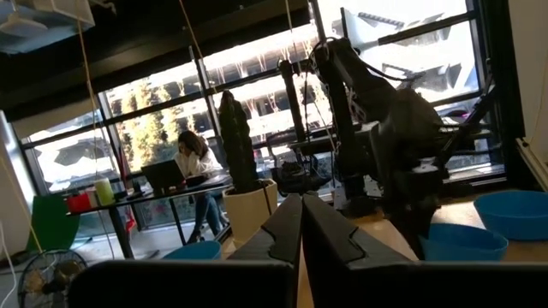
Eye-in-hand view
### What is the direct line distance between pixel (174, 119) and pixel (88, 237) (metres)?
Roughly 1.79m.

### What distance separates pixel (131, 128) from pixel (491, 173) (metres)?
Estimated: 3.76m.

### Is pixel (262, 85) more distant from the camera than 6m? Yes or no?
no

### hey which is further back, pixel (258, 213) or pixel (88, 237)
The farther one is pixel (88, 237).

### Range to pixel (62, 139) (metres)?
The depth is 3.65m.

